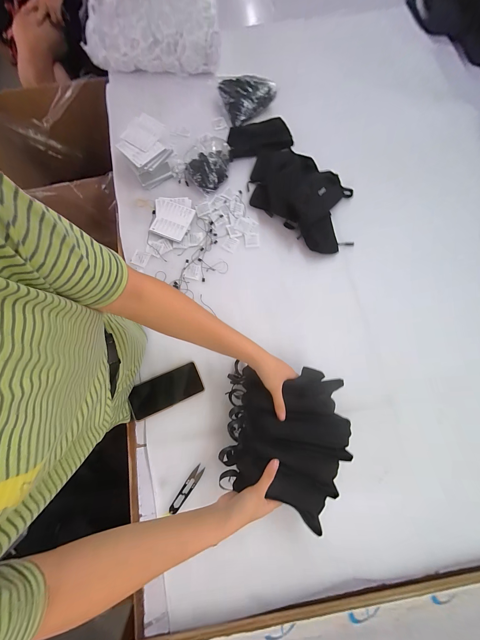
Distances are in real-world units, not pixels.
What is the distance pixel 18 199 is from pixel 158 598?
28.08 inches

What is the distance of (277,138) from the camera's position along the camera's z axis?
668mm

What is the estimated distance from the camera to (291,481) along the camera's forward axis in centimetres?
40.5

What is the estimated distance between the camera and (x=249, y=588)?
0.451 metres

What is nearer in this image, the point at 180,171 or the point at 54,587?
the point at 54,587

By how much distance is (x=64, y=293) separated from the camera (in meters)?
0.228

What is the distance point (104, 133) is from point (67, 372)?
1.342m

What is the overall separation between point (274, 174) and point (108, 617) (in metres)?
2.070

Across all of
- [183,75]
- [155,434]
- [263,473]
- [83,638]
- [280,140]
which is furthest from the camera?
[83,638]

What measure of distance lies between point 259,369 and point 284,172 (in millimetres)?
475

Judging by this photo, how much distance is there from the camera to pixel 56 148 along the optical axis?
3.914 feet

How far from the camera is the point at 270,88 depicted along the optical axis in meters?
0.680

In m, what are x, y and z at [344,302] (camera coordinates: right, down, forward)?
(0.273, -0.047, 0.596)

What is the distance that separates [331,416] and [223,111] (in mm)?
886

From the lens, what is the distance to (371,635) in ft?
1.313

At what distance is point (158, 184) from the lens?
647 millimetres

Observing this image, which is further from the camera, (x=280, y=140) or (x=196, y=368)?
(x=280, y=140)

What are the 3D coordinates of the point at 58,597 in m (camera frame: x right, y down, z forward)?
(-0.205, 0.312, 0.258)

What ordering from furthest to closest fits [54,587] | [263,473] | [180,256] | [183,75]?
[183,75]
[180,256]
[263,473]
[54,587]

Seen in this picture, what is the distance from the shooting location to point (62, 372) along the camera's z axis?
0.239 meters

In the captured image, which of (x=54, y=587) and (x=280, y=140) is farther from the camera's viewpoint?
(x=280, y=140)

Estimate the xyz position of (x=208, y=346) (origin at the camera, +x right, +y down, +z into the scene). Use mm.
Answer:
(-52, 43, 380)

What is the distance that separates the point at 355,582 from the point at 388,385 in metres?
0.399
